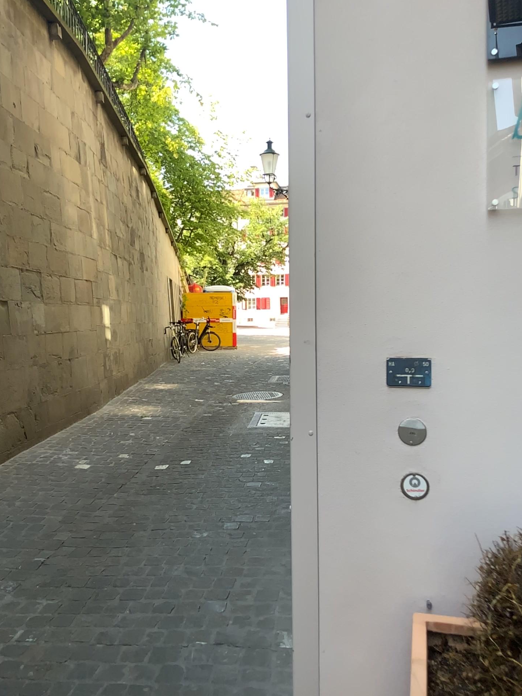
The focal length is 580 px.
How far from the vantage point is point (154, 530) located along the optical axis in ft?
10.9

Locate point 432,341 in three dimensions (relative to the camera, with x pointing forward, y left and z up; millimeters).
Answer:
(1460, -433, 15)

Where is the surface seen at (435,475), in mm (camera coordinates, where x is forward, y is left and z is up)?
(1479, -445, -326)

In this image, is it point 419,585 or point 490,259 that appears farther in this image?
point 419,585

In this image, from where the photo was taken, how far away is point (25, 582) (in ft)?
9.13

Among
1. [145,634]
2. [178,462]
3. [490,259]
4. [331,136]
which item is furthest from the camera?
[178,462]

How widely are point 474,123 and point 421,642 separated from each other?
1.20 meters

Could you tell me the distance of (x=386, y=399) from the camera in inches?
59.1

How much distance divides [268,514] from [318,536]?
6.51 ft

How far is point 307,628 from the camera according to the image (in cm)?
159

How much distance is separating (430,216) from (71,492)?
339 centimetres

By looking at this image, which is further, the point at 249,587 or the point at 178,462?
the point at 178,462

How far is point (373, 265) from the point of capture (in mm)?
1491

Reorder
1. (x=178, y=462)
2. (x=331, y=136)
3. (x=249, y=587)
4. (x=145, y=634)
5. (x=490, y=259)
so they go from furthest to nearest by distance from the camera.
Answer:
1. (x=178, y=462)
2. (x=249, y=587)
3. (x=145, y=634)
4. (x=331, y=136)
5. (x=490, y=259)

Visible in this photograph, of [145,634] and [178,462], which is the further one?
[178,462]

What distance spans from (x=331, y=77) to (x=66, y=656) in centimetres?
220

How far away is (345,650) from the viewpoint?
5.14 ft

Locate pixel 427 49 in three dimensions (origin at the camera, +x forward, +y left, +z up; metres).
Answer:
(1.42, -0.41, 0.73)

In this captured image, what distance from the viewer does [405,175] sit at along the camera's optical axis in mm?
1455

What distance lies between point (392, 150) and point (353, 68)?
23 cm

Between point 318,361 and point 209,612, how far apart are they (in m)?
1.43

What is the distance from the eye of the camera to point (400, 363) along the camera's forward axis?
4.86 ft

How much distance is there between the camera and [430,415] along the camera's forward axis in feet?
4.84
